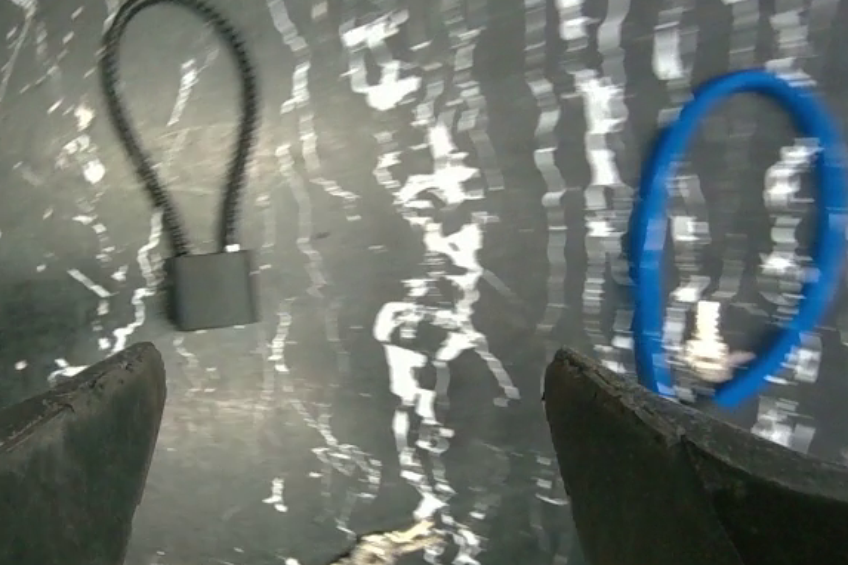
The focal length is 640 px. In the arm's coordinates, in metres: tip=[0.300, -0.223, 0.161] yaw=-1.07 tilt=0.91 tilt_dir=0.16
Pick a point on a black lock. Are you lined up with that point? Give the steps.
Black lock: pixel (210, 278)
Spot straight below the gripper: (227, 314)
Gap right in the image: about -0.007 m
Gap up in the image: about 0.015 m
Image right, in the arm's axes = (cos(yaw), sin(yaw)) = (cos(-1.07), sin(-1.07)) = (0.480, -0.877)
Image up, in the arm's axes = (-sin(yaw), cos(yaw)) = (0.877, 0.480)
Move = gap right * image right + gap up * image up = -0.007 * (0.480, -0.877) + 0.015 * (0.877, 0.480) = (0.010, 0.013) m
Goal = tip + move = (0.300, -0.223) + (0.010, 0.013) = (0.310, -0.210) m
Length of the move = sqrt(0.010^2 + 0.013^2) = 0.016 m
Lined up (within 0.02 m)? 0.016 < 0.02, so yes
